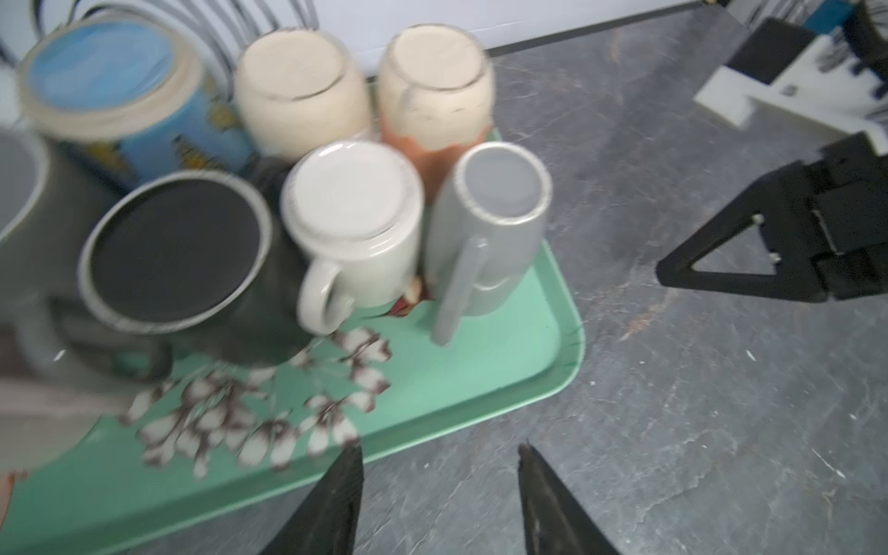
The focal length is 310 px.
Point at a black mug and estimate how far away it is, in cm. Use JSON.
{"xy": [189, 268], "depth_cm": 14.1}
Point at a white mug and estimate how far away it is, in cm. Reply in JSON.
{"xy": [353, 189], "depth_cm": 18.2}
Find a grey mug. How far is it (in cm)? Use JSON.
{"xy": [495, 199], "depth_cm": 16.4}
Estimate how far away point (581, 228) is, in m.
0.291
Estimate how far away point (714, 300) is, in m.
0.275
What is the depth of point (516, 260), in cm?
18.0
